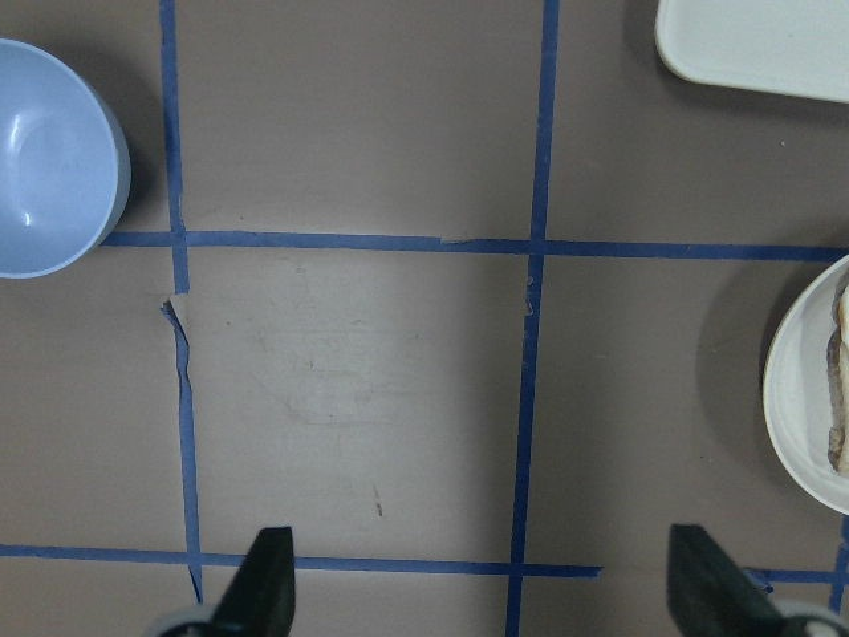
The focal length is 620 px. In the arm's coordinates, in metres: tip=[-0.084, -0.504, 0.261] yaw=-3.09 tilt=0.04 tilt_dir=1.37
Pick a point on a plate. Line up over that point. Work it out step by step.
Plate: at (797, 397)
Going straight down, the gripper lands at: (451, 345)
Gap right in the picture ≈ 0.239 m
Gap up in the picture ≈ -0.039 m
Picture right, in the arm's axes = (cos(yaw), sin(yaw)) = (cos(-3.09), sin(-3.09)) = (-0.999, -0.052)
Picture up, in the arm's axes = (-sin(yaw), cos(yaw)) = (0.052, -0.999)
Move = gap right * picture right + gap up * picture up = 0.239 * (-0.999, -0.052) + (-0.039) * (0.052, -0.999) = (-0.241, 0.027) m
Target = tip + move = (-0.084, -0.504) + (-0.241, 0.027) = (-0.325, -0.477) m
Length of the move = sqrt((-0.241)^2 + 0.027^2) = 0.243 m
Lined up to begin with (within 0.02 m)? 0.243 >= 0.02, so no
